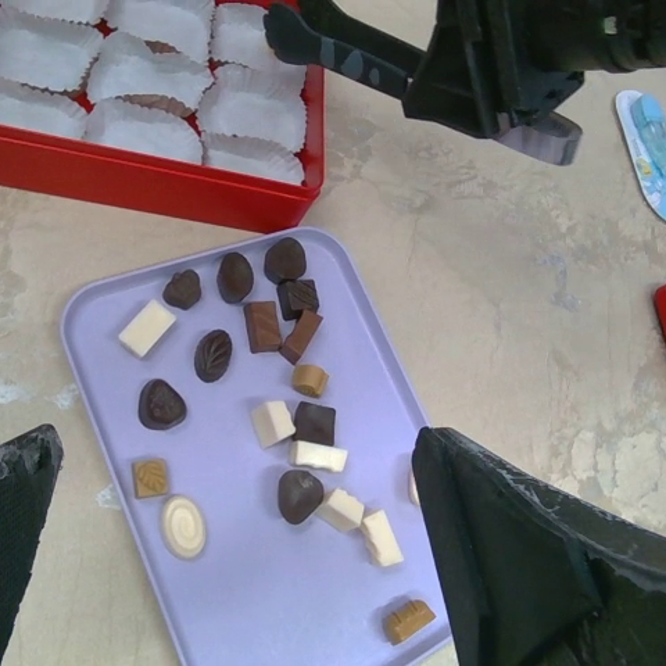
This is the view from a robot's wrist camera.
(1) Robot gripper question: is the chocolate at x=212, y=354 more than 40 cm from the fingertips in a straight line? (yes/no)
Solution: no
(2) What horizontal direction, left or right, takes the lilac tray at x=282, y=600 to the red box at x=4, y=156 in this picture?
Solution: left
(3) would the gripper's fingertips end up beyond the red box at x=4, y=156 after going 40 cm forward? (yes/no)
Solution: yes
